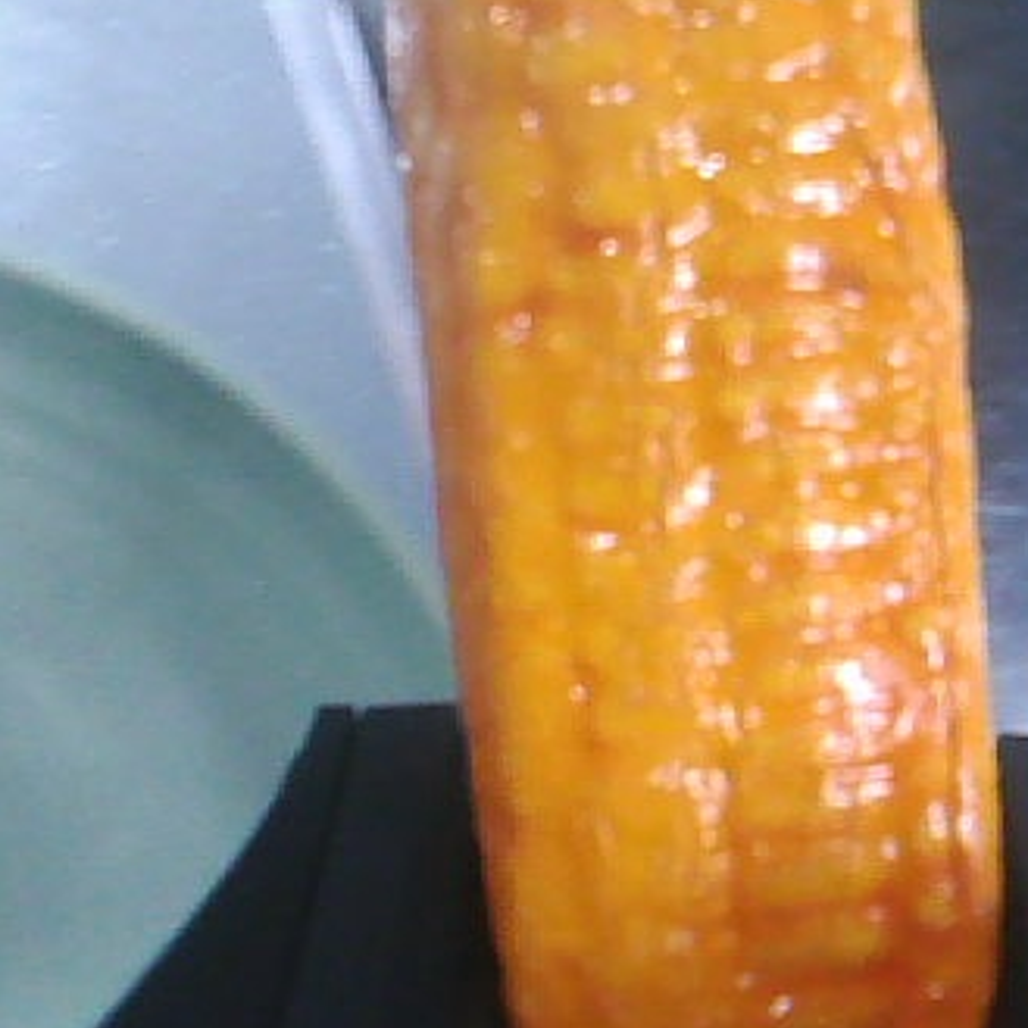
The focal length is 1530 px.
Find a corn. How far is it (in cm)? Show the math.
Position in the image: (701, 492)
Edges: (450, 568), (975, 513)
Size in pixels = sqrt((975 - 450)**2 + (568 - 513)**2) = 528 px
Actual size ~ 3.3 cm
Distance = focal length * actual size / size in pixels = 1530 * 3.3 / 528 = 9.6 cm
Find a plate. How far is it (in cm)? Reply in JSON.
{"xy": [23, 748], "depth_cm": 18.6}
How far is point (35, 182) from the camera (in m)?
0.199
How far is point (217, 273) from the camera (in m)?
0.203
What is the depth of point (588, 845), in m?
0.089
